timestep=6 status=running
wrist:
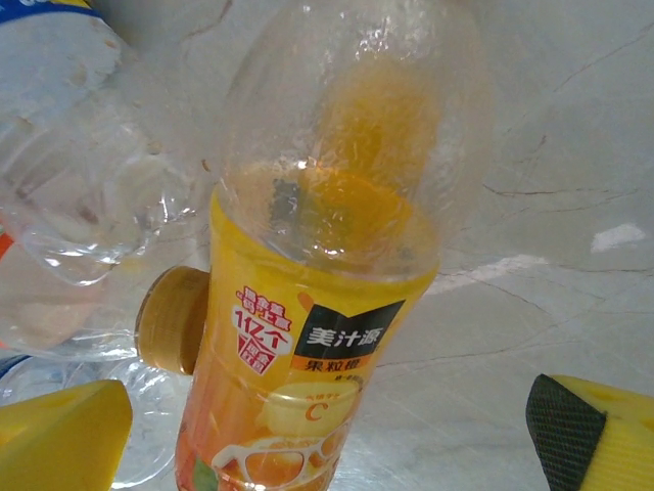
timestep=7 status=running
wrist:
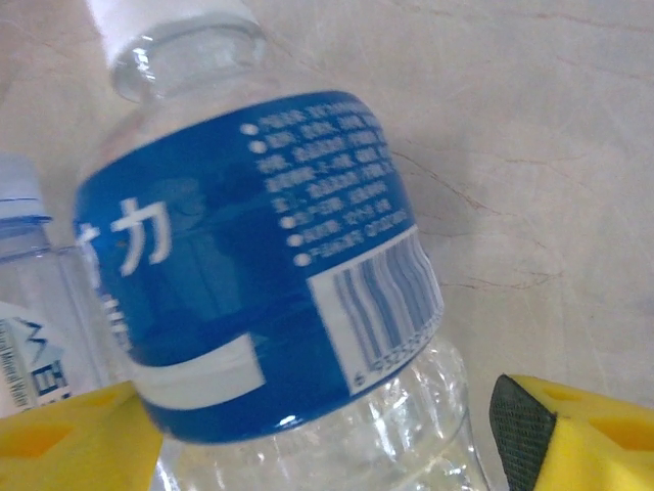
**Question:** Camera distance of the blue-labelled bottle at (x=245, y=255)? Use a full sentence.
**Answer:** The blue-labelled bottle at (x=245, y=255) appears at a camera distance of 6.2 cm.

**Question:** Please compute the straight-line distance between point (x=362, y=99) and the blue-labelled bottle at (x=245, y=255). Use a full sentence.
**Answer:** The straight-line distance between point (x=362, y=99) and the blue-labelled bottle at (x=245, y=255) is 6.6 cm.

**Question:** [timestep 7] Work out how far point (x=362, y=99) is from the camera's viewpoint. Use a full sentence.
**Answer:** Point (x=362, y=99) is at a depth of 10.8 cm.

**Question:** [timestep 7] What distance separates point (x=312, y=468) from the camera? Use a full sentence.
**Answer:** The depth at point (x=312, y=468) is 12.9 cm.

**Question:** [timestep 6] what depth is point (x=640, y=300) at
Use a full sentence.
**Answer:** In camera coordinates, point (x=640, y=300) has a depth of 12.0 cm.

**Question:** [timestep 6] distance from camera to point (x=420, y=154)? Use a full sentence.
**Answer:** The camera sees point (x=420, y=154) at a depth of 12.4 cm.

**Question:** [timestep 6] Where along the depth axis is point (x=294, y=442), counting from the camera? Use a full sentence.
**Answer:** Seen from the camera, point (x=294, y=442) lies at a depth of 11.6 cm.

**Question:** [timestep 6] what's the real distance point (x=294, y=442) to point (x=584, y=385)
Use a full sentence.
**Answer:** Point (x=294, y=442) and point (x=584, y=385) sit about 7.6 cm from each other.

